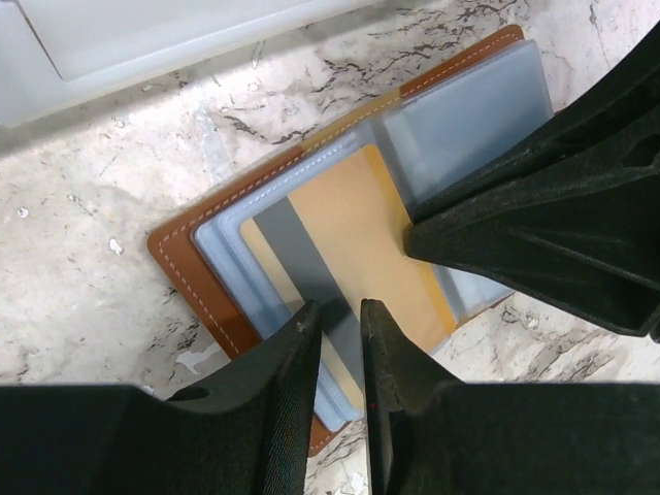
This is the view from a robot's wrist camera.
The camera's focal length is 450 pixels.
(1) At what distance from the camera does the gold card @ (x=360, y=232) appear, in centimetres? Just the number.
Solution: 15.6
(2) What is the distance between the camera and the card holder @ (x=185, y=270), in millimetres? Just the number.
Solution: 141
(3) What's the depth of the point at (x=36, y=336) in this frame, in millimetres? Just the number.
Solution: 132
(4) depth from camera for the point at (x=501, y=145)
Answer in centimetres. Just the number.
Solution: 17.2
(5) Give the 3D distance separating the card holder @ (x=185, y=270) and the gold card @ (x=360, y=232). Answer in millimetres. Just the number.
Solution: 58
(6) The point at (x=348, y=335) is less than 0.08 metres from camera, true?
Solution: no
